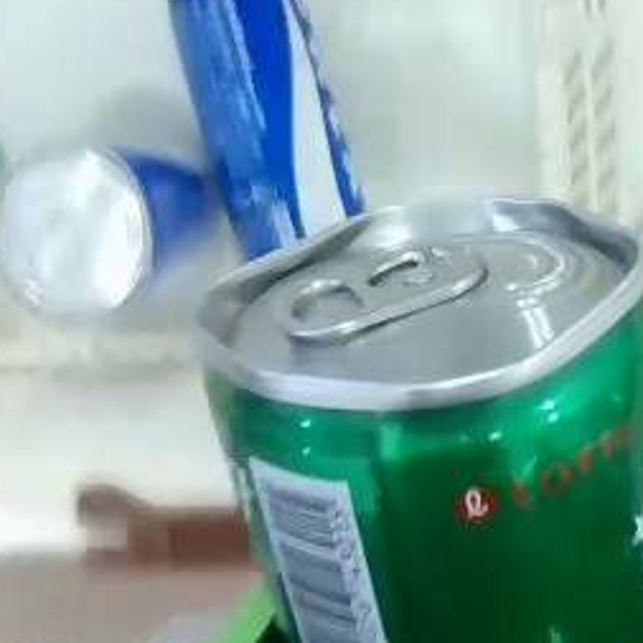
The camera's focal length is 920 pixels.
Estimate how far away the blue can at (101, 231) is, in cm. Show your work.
True span ≈ 4.7 cm
Endpoints: (101, 148), (101, 316)
Span in the image = 316 - 148 = 168 px
Depth = focal length * true span / span in the image = 920 * 4.7 / 168 = 25.7 cm
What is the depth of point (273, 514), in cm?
9.9
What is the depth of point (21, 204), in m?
0.24
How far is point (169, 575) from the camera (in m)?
0.40
